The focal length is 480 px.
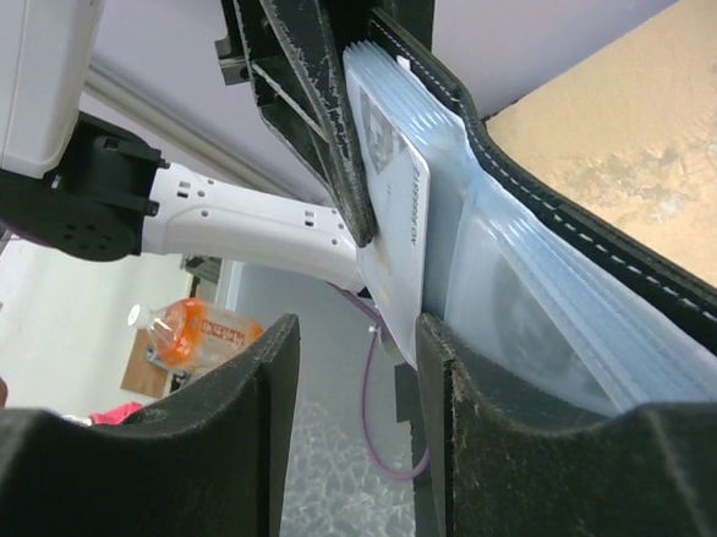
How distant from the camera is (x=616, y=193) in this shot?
462 mm

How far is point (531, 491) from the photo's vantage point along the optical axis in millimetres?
54

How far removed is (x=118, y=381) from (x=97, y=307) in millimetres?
411

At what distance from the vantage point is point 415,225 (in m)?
0.127

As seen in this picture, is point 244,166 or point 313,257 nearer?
point 313,257

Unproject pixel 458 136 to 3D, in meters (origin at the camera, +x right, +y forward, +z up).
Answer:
(0.023, 0.112, 0.031)

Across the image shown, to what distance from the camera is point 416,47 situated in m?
0.129

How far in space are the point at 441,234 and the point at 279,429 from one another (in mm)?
61

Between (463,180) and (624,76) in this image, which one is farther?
(624,76)

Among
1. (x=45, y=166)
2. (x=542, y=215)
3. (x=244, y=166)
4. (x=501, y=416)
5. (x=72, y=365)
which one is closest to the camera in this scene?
(x=501, y=416)

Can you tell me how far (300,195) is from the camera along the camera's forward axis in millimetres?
827

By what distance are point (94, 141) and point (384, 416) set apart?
398 mm

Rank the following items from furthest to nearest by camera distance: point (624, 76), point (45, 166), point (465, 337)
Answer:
point (624, 76) → point (45, 166) → point (465, 337)

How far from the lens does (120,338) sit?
2614 mm

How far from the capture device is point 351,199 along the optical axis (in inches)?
6.11

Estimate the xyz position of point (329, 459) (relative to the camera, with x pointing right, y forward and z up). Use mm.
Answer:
(-35, 582, -232)

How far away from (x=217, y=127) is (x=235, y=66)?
0.548 m

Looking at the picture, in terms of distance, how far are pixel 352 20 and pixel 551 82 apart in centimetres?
51.3

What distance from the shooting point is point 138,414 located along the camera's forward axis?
74mm

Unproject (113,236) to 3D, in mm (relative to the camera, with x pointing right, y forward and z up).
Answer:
(-186, 362, 24)

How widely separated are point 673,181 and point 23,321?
2.755 meters

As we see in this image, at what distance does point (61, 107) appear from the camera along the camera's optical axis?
287 millimetres

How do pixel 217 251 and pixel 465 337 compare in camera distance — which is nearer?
pixel 465 337
